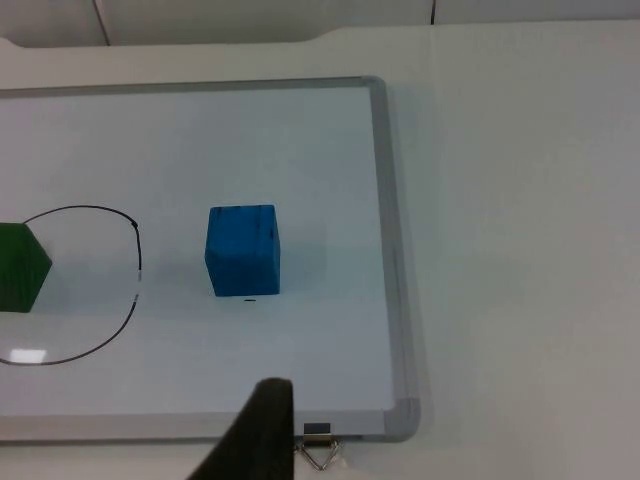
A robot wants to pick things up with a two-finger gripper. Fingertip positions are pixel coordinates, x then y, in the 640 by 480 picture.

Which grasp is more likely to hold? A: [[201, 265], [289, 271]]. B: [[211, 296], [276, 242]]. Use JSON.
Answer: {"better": "A", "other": "finger_hits_object"}

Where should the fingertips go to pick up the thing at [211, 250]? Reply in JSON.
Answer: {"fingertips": [[199, 257], [292, 254]]}

